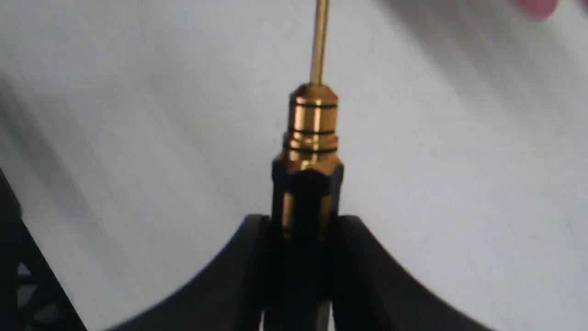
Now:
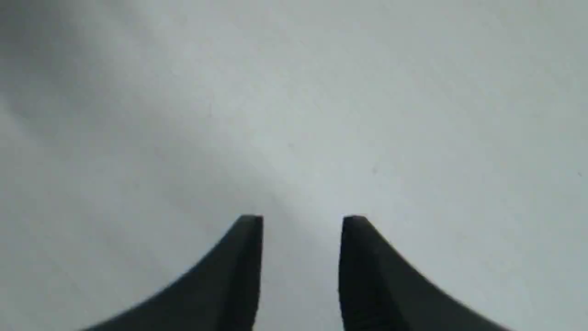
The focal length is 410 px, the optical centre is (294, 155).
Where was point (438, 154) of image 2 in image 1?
out of view
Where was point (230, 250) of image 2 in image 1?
on the gripper
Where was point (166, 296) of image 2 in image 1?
on the gripper
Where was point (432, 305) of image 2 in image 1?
on the gripper
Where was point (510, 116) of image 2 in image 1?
out of view
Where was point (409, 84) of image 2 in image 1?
out of view
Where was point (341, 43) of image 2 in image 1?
out of view
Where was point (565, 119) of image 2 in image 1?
out of view
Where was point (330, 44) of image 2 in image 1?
out of view
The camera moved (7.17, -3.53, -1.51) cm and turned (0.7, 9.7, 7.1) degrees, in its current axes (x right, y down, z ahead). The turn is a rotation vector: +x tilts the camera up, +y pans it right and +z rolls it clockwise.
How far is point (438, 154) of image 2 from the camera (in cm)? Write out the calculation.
Same point in image 1: out of view, so can't triangulate
Depth by eye ≈ 32.8 cm
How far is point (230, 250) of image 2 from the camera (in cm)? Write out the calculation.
Same point in image 1: it moves with the camera, so can't triangulate
Depth by eye ≈ 9.2 cm
